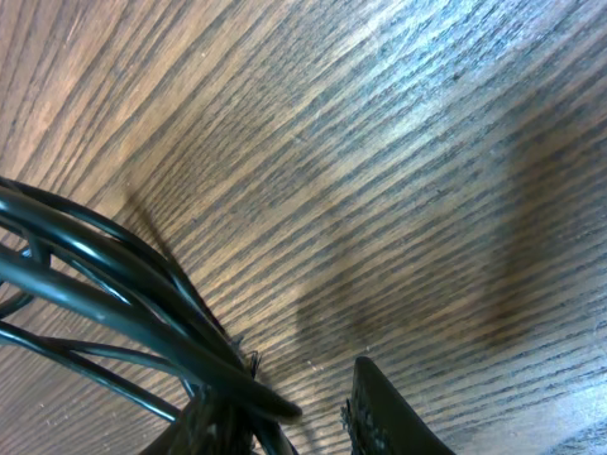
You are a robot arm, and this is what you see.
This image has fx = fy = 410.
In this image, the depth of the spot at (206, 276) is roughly 13 centimeters.
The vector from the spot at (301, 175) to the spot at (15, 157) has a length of 13 centimeters.
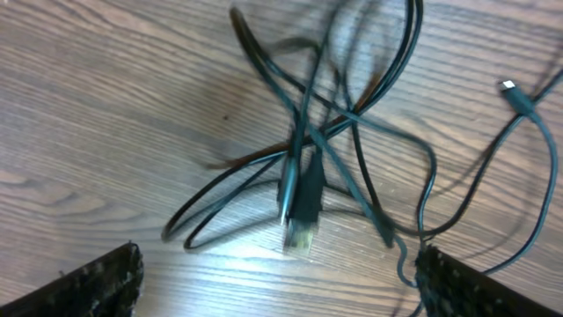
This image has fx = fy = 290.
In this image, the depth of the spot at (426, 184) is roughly 25 centimeters.
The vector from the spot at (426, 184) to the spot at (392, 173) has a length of 3 centimeters.
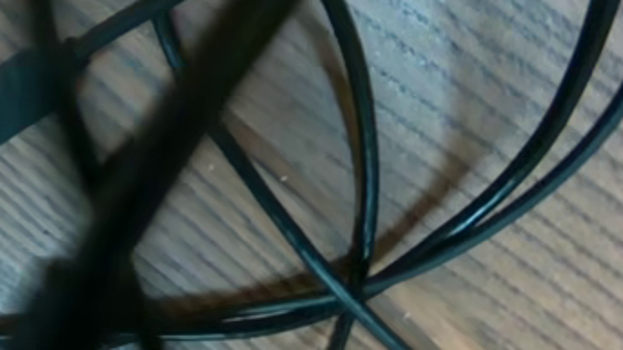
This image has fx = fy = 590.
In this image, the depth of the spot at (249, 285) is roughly 16 centimeters.
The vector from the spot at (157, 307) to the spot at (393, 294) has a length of 7 centimeters.
